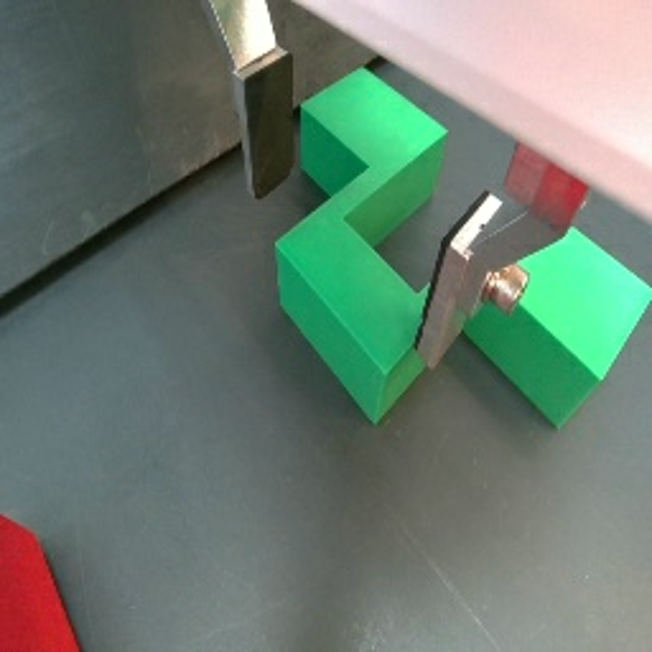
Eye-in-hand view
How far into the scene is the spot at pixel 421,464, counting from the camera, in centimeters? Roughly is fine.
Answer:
The depth is 15 centimeters.
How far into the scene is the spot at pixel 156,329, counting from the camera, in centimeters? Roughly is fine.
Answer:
The depth is 18 centimeters.
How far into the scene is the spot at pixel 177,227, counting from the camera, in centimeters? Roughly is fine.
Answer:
The depth is 20 centimeters.
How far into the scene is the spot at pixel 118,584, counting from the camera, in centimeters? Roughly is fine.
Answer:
The depth is 13 centimeters.
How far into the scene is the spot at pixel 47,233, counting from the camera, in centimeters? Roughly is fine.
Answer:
The depth is 18 centimeters.
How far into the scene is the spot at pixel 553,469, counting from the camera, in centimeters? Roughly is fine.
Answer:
The depth is 15 centimeters.
